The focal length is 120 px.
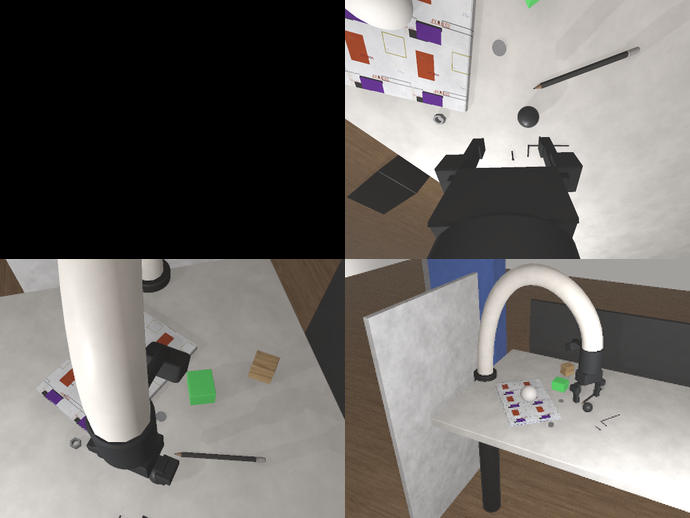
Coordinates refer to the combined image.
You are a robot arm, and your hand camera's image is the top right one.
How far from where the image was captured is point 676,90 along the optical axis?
0.19 m

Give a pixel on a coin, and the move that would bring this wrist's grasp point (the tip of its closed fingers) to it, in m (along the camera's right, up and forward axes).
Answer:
[499,48], offset (-0.017, 0.125, 0.009)

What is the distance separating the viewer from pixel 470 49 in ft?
0.53

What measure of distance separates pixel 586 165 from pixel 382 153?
5.630ft

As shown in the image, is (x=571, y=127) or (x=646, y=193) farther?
(x=646, y=193)

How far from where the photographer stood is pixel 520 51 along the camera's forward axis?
168 millimetres

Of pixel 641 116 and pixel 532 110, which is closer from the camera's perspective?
pixel 532 110

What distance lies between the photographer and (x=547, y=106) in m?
0.20

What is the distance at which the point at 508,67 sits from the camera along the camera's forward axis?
0.18m

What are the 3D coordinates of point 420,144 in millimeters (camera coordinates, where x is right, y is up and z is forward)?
(-186, -30, 238)

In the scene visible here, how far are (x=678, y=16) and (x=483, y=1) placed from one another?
0.24 m

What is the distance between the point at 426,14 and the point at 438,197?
1.84 meters

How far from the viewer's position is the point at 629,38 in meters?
0.16

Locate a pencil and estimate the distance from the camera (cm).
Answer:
(589, 67), 17.0 cm

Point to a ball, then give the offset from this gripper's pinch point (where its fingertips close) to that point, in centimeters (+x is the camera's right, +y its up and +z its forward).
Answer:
(528, 116), offset (2.3, 3.6, 2.1)

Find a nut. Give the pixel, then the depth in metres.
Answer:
[438, 120], 0.211 metres

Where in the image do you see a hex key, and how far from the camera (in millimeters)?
(529, 146), 237 millimeters

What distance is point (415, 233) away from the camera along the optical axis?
1.88m

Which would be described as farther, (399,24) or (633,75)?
(633,75)

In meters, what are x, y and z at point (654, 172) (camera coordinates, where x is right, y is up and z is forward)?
(0.304, -0.096, 0.274)

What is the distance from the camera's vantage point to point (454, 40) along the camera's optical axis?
153 mm

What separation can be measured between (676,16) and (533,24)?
17.4 cm
